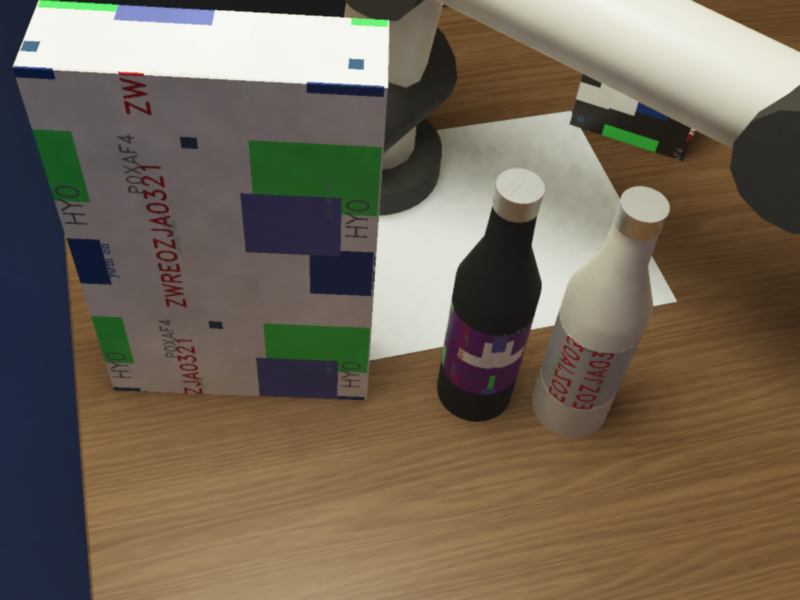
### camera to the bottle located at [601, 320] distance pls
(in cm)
Maybe 64.3 centimeters.

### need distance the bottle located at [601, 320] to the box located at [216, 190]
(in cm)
I get 26.3 centimeters.

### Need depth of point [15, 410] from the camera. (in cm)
It's 178.4 centimeters away.

